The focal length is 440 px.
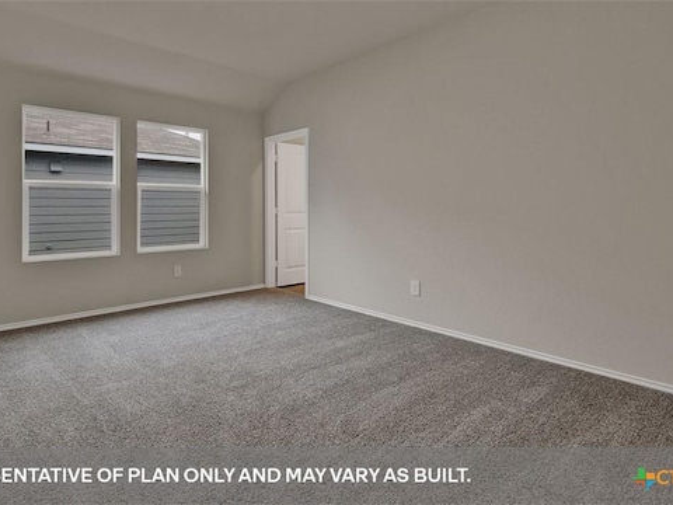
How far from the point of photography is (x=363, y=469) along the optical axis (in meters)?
1.78

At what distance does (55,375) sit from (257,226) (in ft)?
10.8

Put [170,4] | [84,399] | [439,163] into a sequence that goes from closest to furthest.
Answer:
[84,399] < [170,4] < [439,163]

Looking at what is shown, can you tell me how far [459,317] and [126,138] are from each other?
363 cm

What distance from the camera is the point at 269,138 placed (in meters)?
5.43

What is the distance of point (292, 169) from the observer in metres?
5.87

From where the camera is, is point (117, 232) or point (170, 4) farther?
point (117, 232)

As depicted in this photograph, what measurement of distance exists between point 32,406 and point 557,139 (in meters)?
3.58

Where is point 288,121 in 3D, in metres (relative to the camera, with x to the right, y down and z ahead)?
(-0.59, -1.56, 5.15)

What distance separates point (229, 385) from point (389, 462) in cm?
113

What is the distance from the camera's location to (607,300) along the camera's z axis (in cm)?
294

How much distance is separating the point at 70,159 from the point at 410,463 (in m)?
3.93

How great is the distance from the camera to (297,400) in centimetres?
240

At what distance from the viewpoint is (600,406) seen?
8.17 feet

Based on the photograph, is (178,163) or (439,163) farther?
(178,163)

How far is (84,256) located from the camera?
13.2 ft

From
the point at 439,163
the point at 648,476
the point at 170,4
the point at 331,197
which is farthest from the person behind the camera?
the point at 331,197

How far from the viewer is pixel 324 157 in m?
4.74

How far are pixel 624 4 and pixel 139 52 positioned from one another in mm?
3645

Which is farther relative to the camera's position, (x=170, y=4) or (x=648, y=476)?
(x=170, y=4)

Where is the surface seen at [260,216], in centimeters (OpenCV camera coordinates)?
(-101, -47, 563)

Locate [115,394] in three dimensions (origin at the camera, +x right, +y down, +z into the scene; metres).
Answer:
(-1.26, 0.81, 2.37)

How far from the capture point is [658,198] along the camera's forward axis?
2.71 metres
